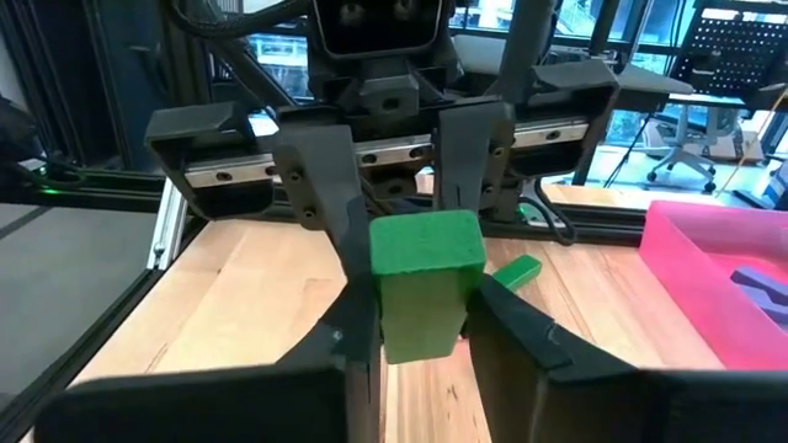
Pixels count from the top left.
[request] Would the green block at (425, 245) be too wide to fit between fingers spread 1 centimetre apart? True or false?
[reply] True.
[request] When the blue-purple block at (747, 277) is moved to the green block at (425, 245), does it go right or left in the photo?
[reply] Left.
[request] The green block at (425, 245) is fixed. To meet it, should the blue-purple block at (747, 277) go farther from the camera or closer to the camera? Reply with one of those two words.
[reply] Closer.
